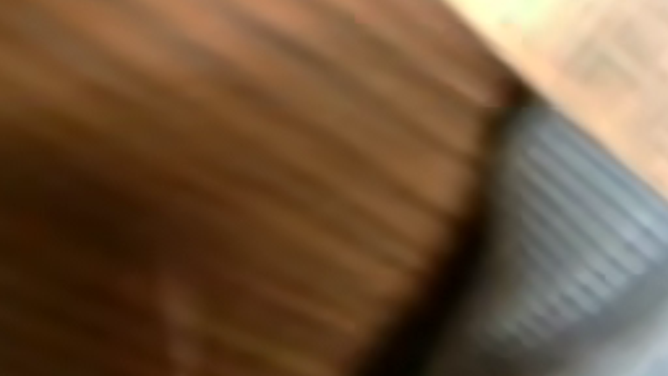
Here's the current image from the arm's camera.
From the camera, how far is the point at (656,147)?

Its depth is about 84 millimetres.

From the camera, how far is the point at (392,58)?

Its depth is about 70 millimetres.

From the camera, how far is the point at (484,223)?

Its depth is about 83 millimetres.

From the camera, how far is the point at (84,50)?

Its depth is about 62 millimetres.

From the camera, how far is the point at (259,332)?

Its depth is about 82 millimetres.

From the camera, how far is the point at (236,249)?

Its depth is about 75 millimetres.

